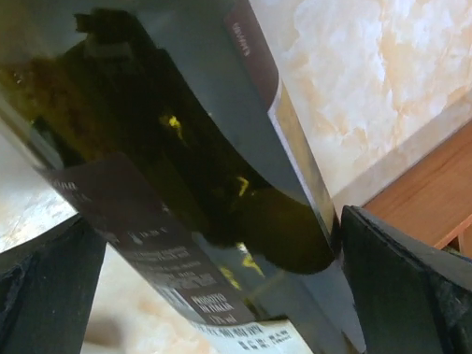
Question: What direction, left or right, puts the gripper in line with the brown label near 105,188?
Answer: left

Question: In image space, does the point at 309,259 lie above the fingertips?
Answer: no

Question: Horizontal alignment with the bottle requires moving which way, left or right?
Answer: left

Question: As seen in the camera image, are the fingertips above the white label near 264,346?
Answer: yes

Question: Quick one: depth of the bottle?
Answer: 84 mm

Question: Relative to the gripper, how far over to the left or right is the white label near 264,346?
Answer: right: 15 mm

